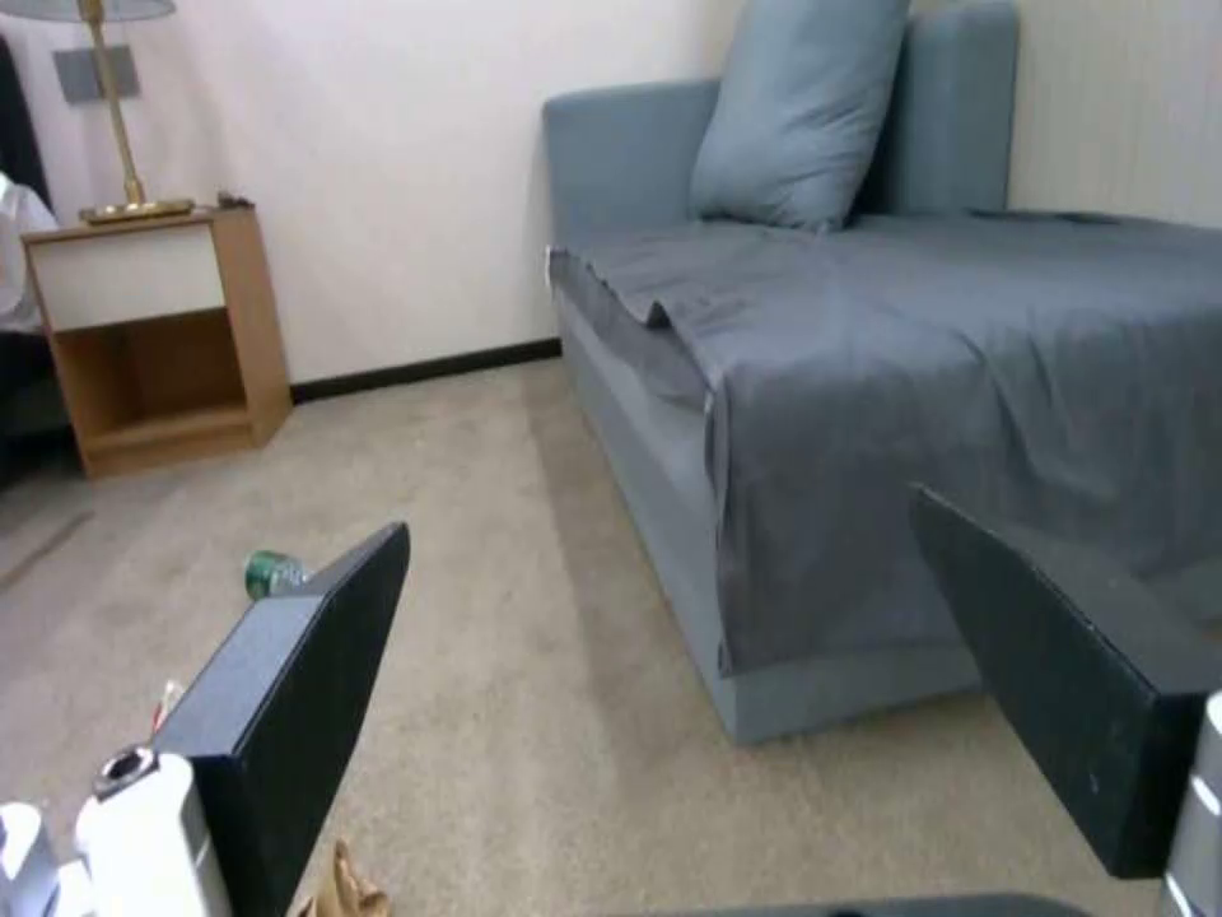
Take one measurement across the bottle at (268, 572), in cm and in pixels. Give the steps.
Actual size ≈ 8.3 cm
Edge pixels: (245, 579), (302, 564)
Size in the image = sqrt((302 - 245)^2 + (579 - 564)^2) = 59 px
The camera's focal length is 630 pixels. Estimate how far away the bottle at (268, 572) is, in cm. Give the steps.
Depth = focal length * actual size / size in the image = 630 * 8.3 / 59 = 88.6 cm
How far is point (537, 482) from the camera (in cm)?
122.9
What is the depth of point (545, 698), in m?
0.72
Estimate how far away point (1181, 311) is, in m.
0.55
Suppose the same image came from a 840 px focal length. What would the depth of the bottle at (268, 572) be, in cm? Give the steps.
Depth = focal length * actual size / size in the image = 840 * 8.3 / 59 = 118.2 cm
